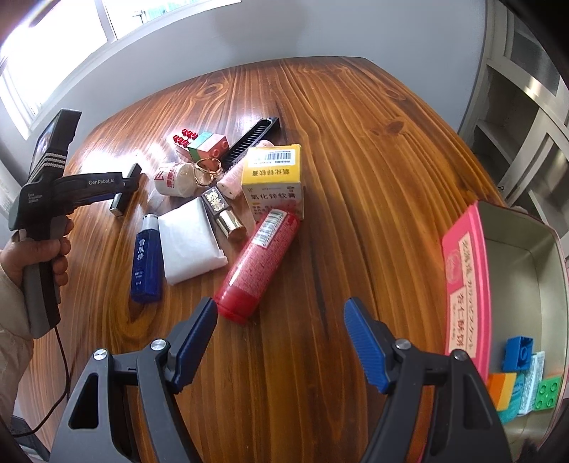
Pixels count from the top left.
farther of the surface at (x=417, y=367) and the surface at (x=351, y=287): the surface at (x=351, y=287)
farther of the surface at (x=220, y=261) and the surface at (x=148, y=177): the surface at (x=148, y=177)
farther of the surface at (x=288, y=74) and the surface at (x=101, y=309): the surface at (x=288, y=74)
the surface at (x=249, y=217) distance from the surface at (x=220, y=261): 0.05m
the surface at (x=249, y=217) z-depth: 0.20m
